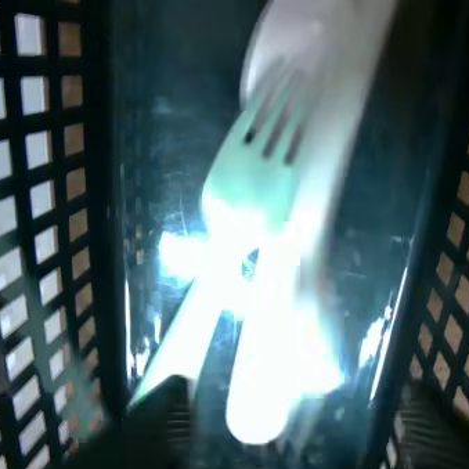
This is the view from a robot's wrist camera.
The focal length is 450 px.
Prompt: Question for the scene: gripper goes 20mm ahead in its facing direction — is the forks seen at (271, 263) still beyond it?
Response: yes

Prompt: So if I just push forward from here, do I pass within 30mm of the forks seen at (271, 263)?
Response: yes

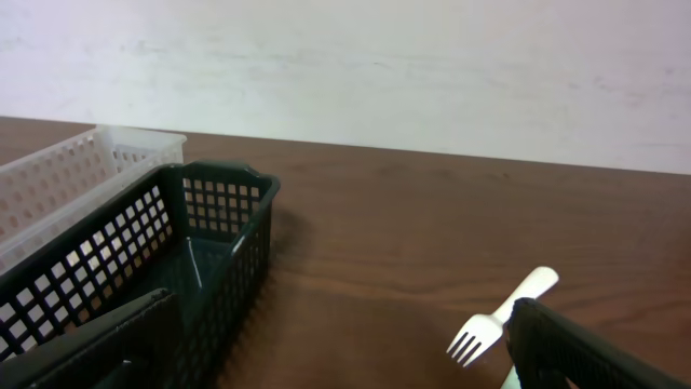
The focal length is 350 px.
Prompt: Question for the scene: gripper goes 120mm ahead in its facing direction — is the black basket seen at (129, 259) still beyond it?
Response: yes

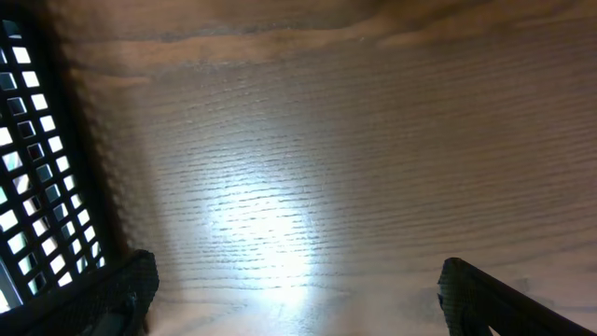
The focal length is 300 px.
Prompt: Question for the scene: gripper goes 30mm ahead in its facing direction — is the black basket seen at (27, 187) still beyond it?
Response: yes

